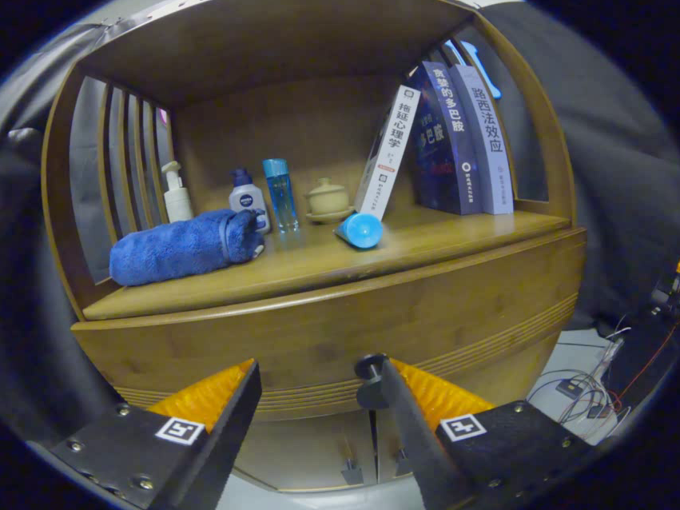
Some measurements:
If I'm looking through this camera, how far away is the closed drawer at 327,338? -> 172 mm
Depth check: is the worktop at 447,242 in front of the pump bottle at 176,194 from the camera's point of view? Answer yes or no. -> yes
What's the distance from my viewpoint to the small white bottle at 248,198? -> 426 mm
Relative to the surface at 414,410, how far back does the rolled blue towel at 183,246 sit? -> 135 mm
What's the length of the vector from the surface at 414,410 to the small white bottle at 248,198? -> 432 mm
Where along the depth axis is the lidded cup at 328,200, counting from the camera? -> 411 mm
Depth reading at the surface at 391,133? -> 333 mm
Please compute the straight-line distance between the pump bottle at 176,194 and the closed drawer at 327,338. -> 386 mm
